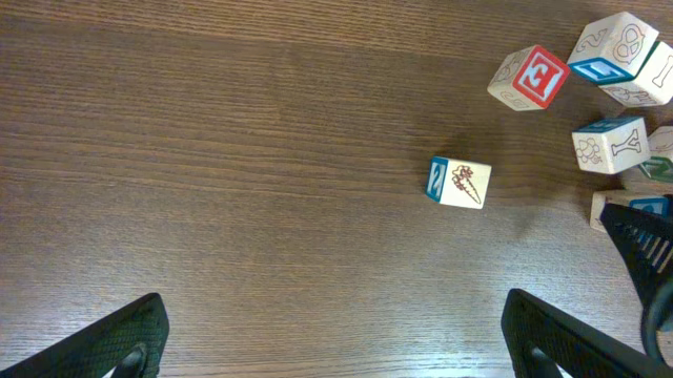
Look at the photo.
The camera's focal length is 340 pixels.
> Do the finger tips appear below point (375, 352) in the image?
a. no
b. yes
a
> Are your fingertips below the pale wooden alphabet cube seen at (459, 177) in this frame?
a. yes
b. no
a
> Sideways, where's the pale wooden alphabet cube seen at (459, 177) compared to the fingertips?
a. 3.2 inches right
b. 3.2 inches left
a
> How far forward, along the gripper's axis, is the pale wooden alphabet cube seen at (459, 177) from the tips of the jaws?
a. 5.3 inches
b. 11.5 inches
a
